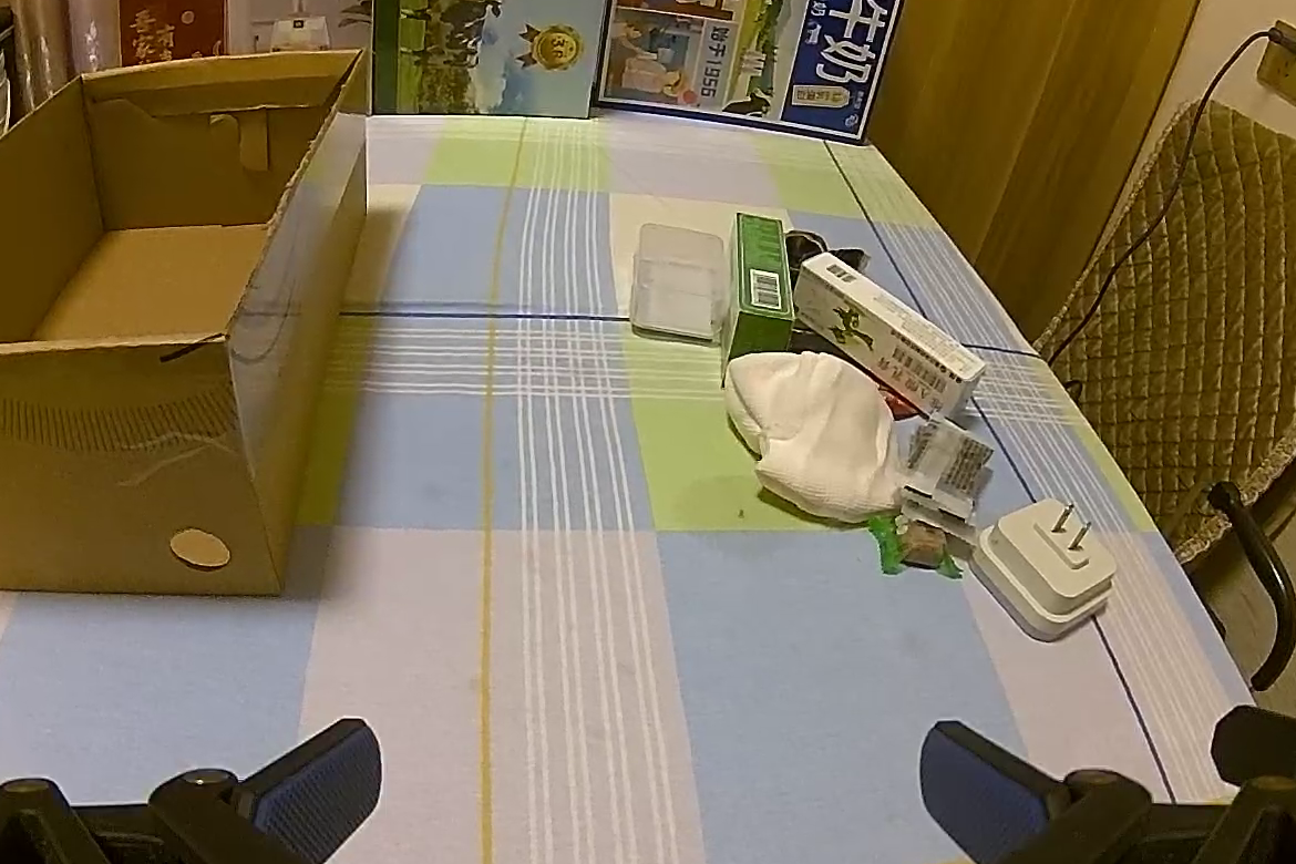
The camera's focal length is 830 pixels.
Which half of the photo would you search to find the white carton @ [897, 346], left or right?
Right.
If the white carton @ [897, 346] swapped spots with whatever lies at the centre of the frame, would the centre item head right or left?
Right.
